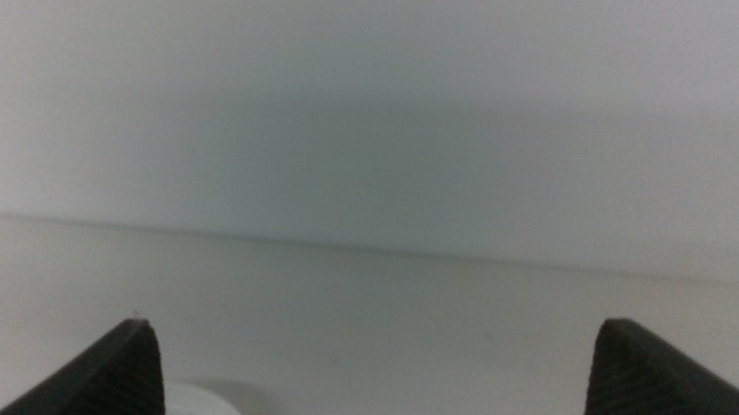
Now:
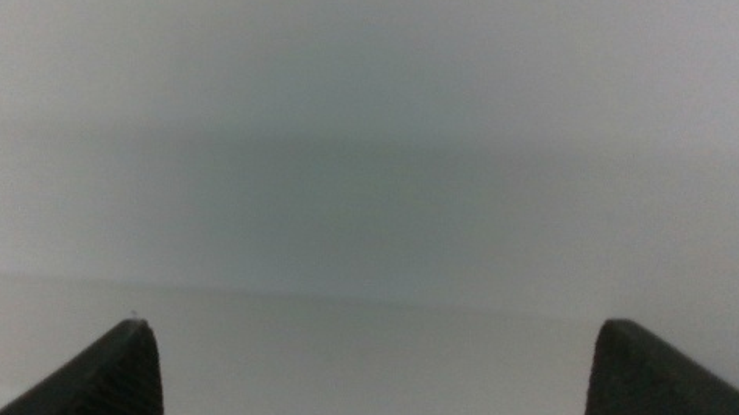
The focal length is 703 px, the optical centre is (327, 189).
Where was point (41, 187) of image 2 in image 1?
[196, 154]
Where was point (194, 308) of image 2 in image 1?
[351, 263]
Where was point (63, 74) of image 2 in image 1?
[204, 47]
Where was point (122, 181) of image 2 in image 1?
[272, 148]
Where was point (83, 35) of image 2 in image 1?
[220, 7]
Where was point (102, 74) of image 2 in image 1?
[243, 46]
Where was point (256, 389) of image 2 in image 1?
[418, 366]
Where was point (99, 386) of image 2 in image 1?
on the gripper
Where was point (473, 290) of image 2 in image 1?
[650, 251]
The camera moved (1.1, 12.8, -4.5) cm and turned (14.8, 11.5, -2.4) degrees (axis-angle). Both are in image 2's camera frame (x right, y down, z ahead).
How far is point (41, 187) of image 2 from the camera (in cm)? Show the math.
Match in image 1: (196, 154)
Lens distortion: small
Corrected for the turn = (196, 154) rotated by (-14.8, -11.5, 2.4) degrees = (35, 333)
Parallax in y = 333 − 187 = 146 px
Pixels from centre = 333 − 189 = 144 px
Depth = (focal length × move down − pixels from centre × move ahead) ÷ parallax = (703 × 12.8 − 144 × (-4.5)) ÷ 146 = (8998.4 − (-648)) ÷ 146 = 9646.4 ÷ 146 = 66.1 cm
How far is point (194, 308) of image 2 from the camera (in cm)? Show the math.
Match in image 1: (351, 263)
Lens distortion: small
Corrected for the turn = (351, 263) rotated by (-14.8, -11.5, 2.4) degrees = (197, 457)
Parallax in y = 457 − 308 = 149 px
Pixels from centre = 457 − 189 = 268 px
Depth = (focal length × move down − pixels from centre × move ahead) ÷ parallax = (703 × 12.8 − 268 × (-4.5)) ÷ 149 = (8998.4 − (-1206)) ÷ 149 = 10204.4 ÷ 149 = 68.5 cm
